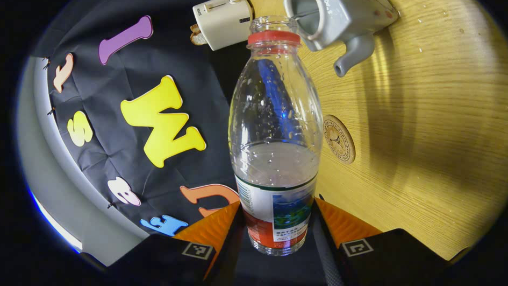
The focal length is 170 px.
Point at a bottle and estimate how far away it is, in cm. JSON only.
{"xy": [276, 117], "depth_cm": 8.8}
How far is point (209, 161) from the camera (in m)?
0.680
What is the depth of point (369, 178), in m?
0.251
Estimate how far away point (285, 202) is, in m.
0.095
